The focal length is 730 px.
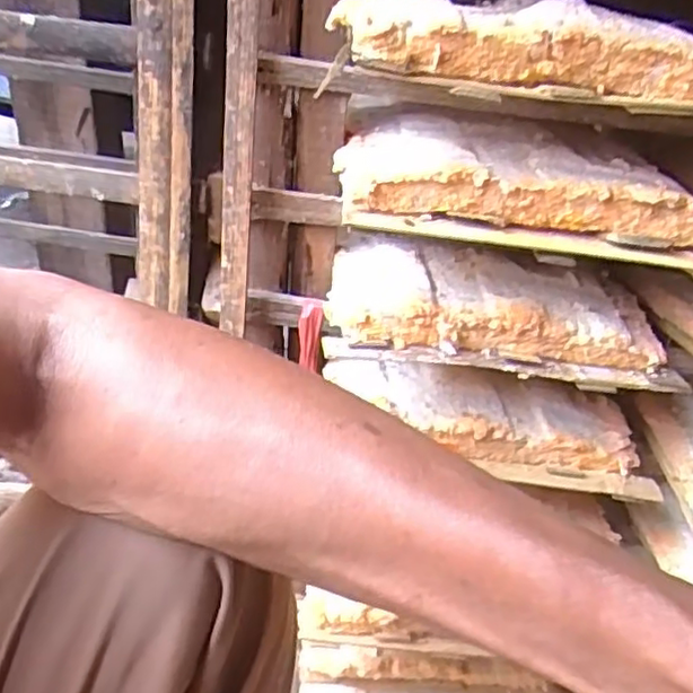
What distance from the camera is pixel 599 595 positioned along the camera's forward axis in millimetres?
217

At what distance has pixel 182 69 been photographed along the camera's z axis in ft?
1.509

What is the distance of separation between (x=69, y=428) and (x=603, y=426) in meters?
0.388

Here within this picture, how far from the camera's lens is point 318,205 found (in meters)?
0.493

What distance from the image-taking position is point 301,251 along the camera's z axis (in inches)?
20.64

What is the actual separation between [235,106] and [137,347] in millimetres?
244

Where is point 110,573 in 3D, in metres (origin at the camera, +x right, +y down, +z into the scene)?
(-0.084, 0.081, 0.264)

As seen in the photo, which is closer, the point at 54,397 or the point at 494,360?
the point at 54,397

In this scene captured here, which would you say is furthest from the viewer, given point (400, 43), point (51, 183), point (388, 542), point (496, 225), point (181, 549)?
point (51, 183)

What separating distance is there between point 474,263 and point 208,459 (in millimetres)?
318

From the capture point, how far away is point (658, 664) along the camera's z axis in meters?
0.210

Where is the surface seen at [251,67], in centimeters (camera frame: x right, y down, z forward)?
(-5.7, -16.7, 43.7)

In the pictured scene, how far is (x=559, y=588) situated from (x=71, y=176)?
0.423m

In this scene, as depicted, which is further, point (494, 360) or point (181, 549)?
point (494, 360)

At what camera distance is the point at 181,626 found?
0.868 feet

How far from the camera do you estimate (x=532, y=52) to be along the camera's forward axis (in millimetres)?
365

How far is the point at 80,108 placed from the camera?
0.886 metres

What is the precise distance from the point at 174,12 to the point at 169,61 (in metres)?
0.029

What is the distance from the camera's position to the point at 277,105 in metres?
0.474

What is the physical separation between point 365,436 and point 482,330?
221 mm

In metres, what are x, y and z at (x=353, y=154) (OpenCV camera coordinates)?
(0.005, -0.120, 0.454)

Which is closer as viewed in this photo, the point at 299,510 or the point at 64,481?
the point at 299,510

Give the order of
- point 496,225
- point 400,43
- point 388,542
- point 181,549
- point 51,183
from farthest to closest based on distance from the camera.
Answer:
point 51,183 > point 496,225 > point 400,43 > point 181,549 > point 388,542
